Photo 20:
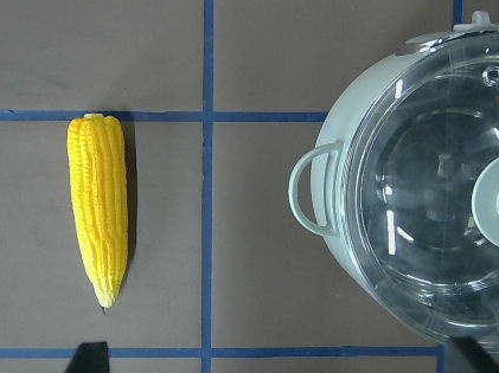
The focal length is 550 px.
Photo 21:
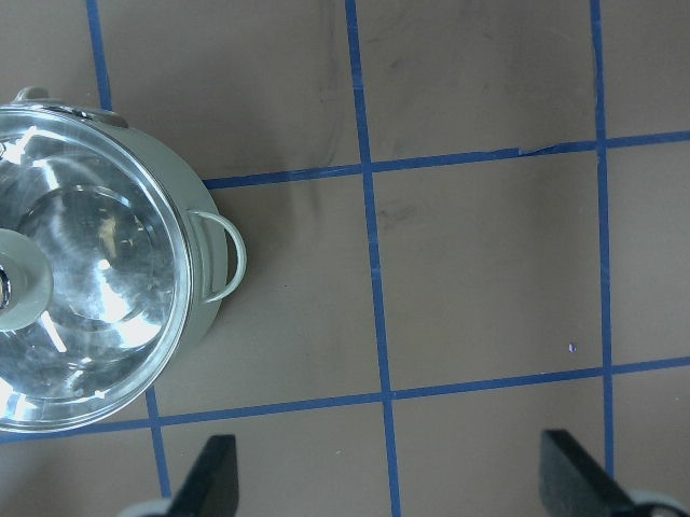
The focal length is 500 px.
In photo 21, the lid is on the left.
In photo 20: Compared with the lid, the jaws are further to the left in the image.
